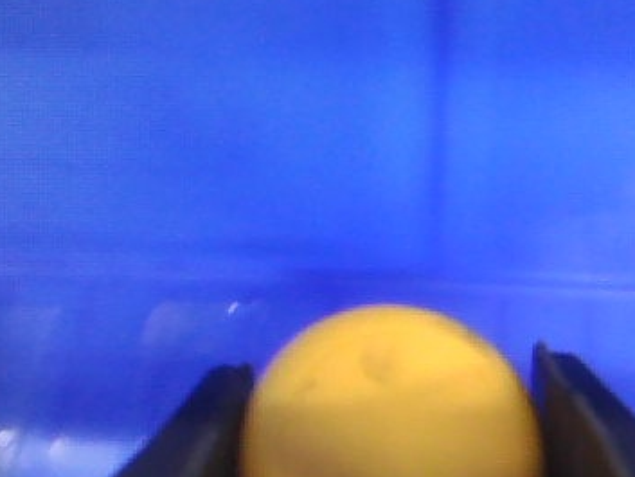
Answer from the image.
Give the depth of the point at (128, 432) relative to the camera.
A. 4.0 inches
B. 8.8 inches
B
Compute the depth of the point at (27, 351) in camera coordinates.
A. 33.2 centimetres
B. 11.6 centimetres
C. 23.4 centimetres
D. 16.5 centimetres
C
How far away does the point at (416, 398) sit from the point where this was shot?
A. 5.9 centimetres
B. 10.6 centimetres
B
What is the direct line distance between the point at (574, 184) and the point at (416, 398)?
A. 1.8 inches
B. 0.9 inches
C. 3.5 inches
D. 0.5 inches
C
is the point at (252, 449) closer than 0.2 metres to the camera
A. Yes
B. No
A
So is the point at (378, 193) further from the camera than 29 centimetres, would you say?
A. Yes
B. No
B
